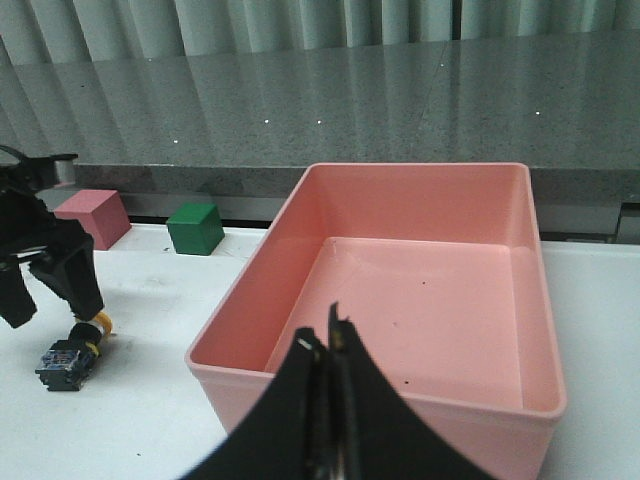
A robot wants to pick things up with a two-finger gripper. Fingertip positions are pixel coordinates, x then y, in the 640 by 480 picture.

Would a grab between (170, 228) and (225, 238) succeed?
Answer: Yes

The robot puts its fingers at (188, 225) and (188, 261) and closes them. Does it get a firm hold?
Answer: No

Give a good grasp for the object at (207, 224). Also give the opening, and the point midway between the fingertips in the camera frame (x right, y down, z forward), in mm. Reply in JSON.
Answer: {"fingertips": [[162, 237], [216, 246]], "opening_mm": 85, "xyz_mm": [-163, 17, 628]}

